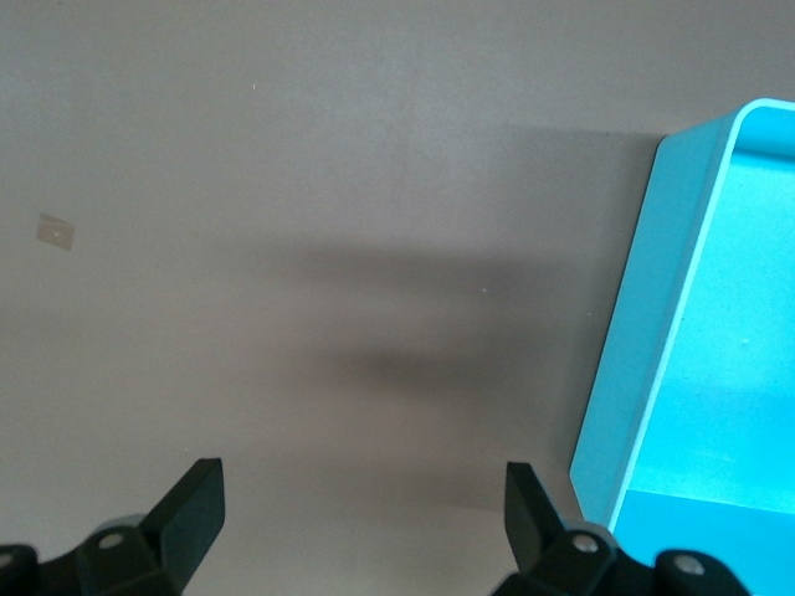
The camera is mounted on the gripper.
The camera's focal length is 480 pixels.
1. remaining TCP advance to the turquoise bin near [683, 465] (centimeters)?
24.3 centimeters
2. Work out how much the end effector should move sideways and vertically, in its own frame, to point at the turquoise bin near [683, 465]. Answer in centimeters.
right 26.3 centimeters, down 11.5 centimeters
